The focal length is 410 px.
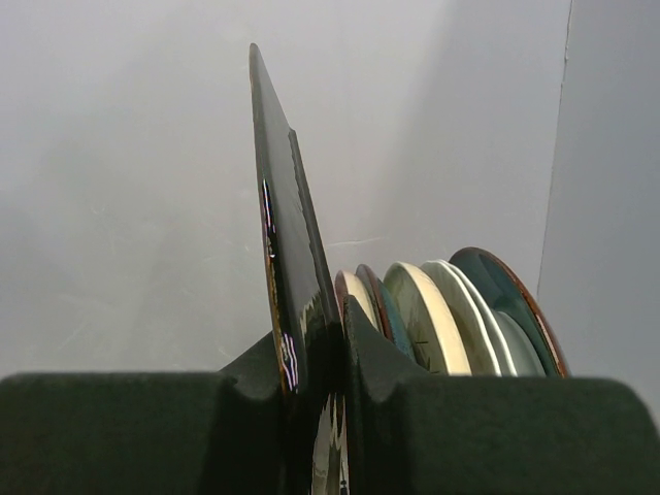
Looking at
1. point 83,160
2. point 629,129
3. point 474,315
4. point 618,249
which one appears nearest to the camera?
point 474,315

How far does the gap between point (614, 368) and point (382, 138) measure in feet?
1.437

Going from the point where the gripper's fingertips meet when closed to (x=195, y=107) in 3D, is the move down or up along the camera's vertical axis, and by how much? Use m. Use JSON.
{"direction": "up", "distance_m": 0.170}

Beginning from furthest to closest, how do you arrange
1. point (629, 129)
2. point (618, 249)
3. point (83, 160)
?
point (618, 249), point (629, 129), point (83, 160)

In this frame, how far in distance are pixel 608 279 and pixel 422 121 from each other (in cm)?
31.9

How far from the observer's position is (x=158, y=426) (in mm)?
32

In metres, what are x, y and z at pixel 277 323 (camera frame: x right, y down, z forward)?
(-0.012, 0.016, 0.091)

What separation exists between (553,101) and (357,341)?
0.571 metres

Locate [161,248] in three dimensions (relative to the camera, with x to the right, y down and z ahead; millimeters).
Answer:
(-193, -5, 460)

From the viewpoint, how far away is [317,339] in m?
0.110

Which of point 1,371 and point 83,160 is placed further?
point 1,371

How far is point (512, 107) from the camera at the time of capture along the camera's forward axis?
20.50 inches

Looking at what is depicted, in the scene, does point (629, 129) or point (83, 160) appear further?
point (629, 129)

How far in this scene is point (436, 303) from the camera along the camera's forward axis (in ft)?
0.770

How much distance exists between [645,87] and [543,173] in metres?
0.157

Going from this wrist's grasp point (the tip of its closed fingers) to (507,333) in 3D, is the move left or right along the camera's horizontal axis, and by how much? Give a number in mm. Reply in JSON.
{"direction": "right", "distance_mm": 100}

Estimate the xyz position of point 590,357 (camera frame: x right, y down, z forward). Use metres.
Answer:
(0.373, 0.151, 0.575)

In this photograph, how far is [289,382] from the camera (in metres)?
0.076

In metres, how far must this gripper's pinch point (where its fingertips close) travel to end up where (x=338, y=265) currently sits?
0.380

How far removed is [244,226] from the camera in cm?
47.8

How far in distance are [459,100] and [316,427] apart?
1.602 feet

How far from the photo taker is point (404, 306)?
0.263m

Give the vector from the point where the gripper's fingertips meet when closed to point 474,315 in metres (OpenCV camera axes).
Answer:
(0.082, 0.016, 0.076)

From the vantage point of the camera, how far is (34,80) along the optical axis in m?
0.380

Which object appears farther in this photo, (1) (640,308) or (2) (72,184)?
(1) (640,308)

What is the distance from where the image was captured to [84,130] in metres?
0.403
